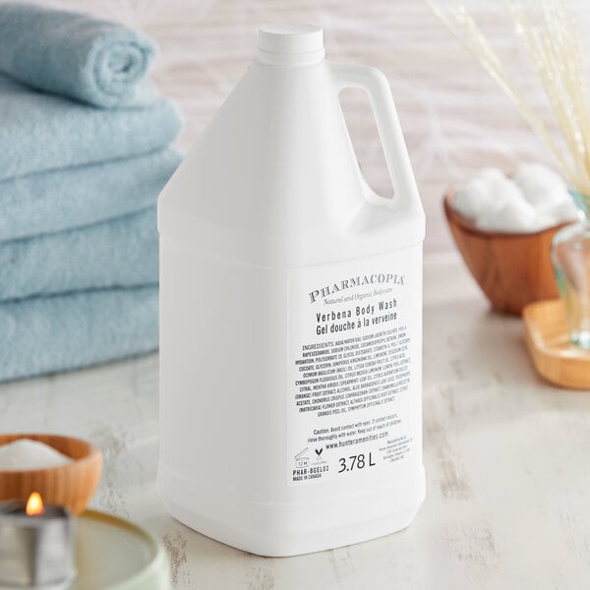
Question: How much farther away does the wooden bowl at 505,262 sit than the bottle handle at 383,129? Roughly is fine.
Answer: About 394 mm

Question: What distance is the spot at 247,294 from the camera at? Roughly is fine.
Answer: About 1075 mm

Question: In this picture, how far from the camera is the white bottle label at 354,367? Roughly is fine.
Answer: About 1091 mm

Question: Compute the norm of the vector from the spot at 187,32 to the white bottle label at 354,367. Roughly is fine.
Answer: About 564 mm

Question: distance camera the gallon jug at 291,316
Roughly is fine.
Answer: About 1072 mm

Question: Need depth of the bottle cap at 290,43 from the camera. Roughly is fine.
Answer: About 1068 mm

